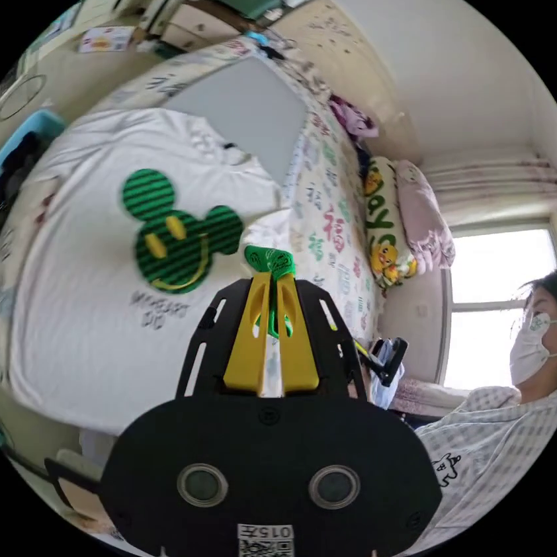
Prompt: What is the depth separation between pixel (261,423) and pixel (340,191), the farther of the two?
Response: 825 mm

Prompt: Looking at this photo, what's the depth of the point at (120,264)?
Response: 234 mm

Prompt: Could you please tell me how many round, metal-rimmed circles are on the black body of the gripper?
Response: Two circles

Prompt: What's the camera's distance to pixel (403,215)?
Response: 930 mm

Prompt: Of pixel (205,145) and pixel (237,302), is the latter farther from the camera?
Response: no

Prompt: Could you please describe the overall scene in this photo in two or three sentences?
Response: A black gripper with yellow jaws is held over a bed, where a white shirt with a green cartoon mouse-shaped print is spread out. The bed has a colorful patterned cover, and pillows lie near a bright window with curtains. A person in a light checked top is partly visible at the right edge.

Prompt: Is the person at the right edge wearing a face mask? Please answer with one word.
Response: Yes

